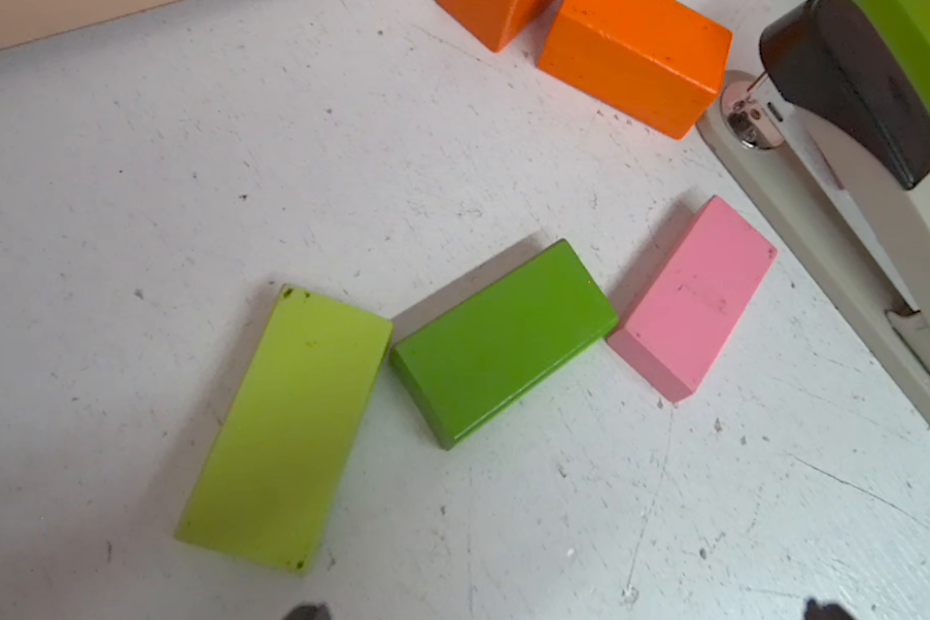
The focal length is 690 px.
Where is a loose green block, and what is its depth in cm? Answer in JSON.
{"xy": [500, 343], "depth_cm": 18.8}
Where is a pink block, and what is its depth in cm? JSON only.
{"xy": [693, 294], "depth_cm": 21.3}
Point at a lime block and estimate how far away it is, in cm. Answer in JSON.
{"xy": [286, 427], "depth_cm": 16.4}
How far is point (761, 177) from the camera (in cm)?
24.9
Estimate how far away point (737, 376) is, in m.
0.225
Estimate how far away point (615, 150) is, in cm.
24.2
